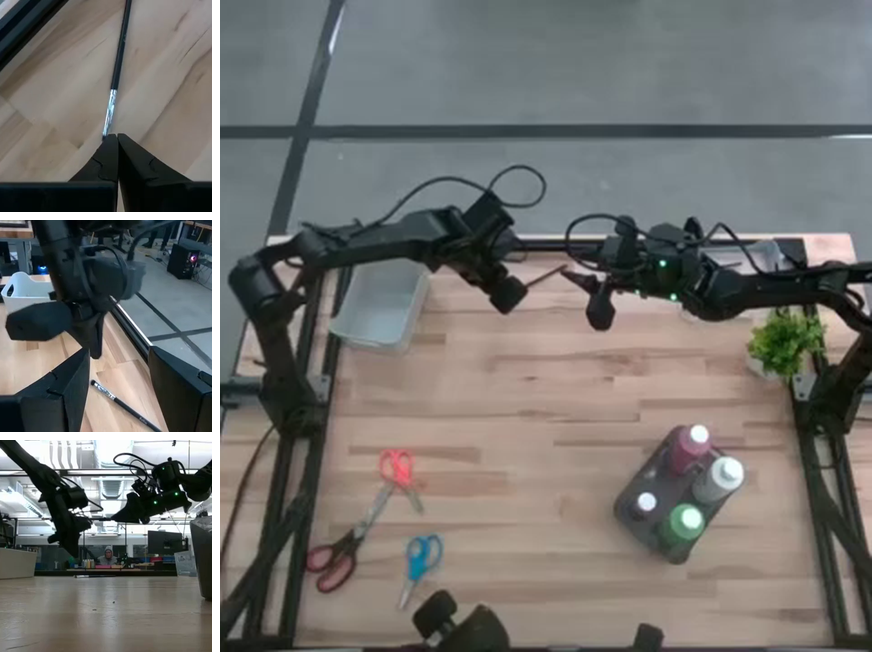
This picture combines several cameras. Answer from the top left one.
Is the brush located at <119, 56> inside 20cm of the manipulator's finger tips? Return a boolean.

true

